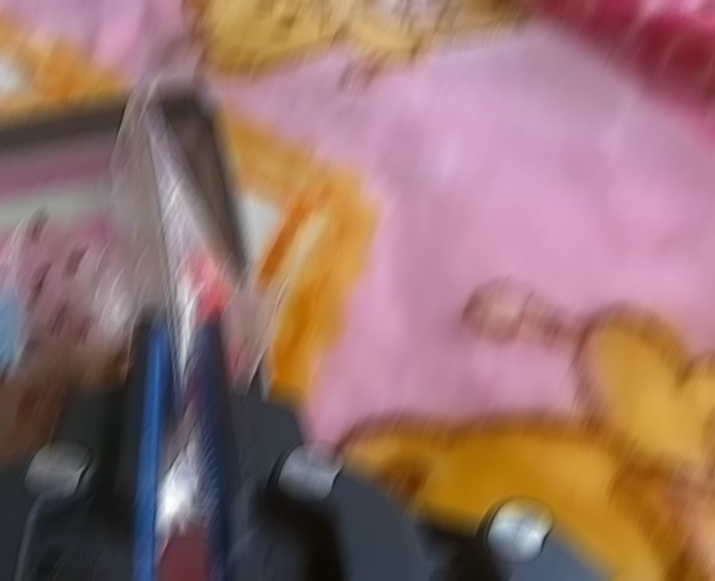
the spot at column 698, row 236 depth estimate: 25 cm.
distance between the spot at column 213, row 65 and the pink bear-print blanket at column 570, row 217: 22 cm.
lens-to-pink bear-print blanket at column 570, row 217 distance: 26 cm.
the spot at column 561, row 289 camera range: 24 cm.
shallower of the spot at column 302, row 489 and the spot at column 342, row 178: The spot at column 302, row 489.
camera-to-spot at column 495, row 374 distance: 21 cm.
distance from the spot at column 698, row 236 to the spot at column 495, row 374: 11 cm.
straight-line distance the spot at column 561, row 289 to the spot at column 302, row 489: 18 cm.
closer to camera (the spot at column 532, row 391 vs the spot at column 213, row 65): The spot at column 532, row 391.
